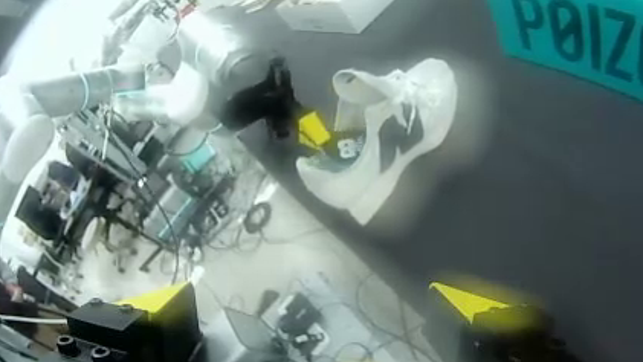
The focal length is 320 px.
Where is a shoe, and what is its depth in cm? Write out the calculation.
Pixel: (397, 113)
Opposite edges: (333, 86), (413, 159)
Apparent size = √((413 - 333)² + (159 - 86)²) = 108 px
True size ≈ 14.4 cm
Depth = focal length · true size / apparent size = 320 · 14.4 / 108 = 42.7 cm
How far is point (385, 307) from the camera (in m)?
1.074
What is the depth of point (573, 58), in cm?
32.3
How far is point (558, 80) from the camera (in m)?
0.358
